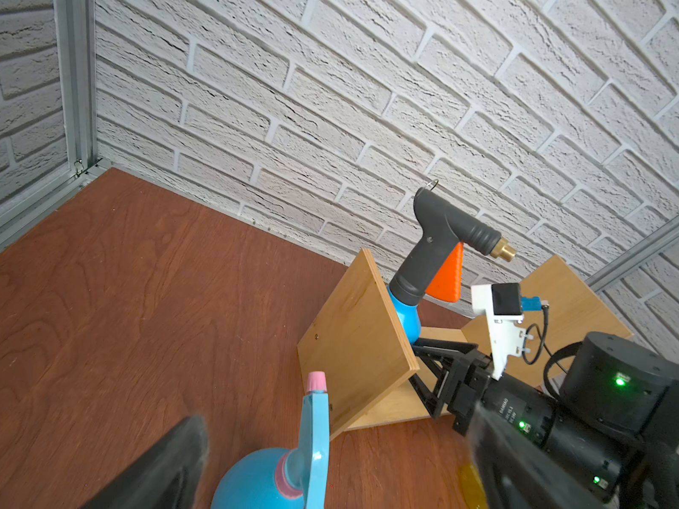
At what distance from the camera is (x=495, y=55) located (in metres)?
0.454

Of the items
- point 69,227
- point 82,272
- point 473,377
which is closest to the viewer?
point 473,377

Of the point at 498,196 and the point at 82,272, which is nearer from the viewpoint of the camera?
the point at 82,272

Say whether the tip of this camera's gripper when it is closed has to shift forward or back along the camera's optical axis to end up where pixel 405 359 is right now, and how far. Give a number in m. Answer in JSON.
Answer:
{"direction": "forward", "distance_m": 0.170}

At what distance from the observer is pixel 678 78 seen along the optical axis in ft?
1.537

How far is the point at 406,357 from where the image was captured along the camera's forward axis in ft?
0.861

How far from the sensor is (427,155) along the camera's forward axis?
21.93 inches

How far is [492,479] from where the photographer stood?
0.085 meters

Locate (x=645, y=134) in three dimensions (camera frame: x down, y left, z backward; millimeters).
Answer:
(-206, -563, -527)

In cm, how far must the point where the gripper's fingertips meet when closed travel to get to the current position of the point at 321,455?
13.3

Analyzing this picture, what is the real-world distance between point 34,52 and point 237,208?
0.341 metres

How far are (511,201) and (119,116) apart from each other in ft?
2.555

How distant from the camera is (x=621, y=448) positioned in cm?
22.1

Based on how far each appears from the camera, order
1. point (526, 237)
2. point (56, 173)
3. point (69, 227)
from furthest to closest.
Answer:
1. point (526, 237)
2. point (56, 173)
3. point (69, 227)

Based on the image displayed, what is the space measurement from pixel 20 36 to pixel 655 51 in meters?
0.886

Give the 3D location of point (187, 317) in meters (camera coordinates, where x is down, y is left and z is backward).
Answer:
(0.086, 0.221, -0.415)

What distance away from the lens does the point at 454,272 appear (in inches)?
12.18

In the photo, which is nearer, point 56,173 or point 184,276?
point 184,276

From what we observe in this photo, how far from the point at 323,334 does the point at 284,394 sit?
99 mm

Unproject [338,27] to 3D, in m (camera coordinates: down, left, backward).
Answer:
(-0.317, 0.001, -0.437)

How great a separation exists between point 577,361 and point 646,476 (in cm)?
8.0

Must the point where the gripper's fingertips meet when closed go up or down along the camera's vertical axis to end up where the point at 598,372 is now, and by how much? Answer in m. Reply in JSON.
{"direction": "down", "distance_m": 0.035}

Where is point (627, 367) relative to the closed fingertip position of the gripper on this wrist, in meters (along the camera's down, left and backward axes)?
(0.025, -0.213, -0.114)

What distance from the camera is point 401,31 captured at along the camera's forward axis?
0.438 metres

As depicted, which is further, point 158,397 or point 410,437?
point 410,437

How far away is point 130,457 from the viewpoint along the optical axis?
29.1 centimetres

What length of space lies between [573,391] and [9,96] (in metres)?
0.710
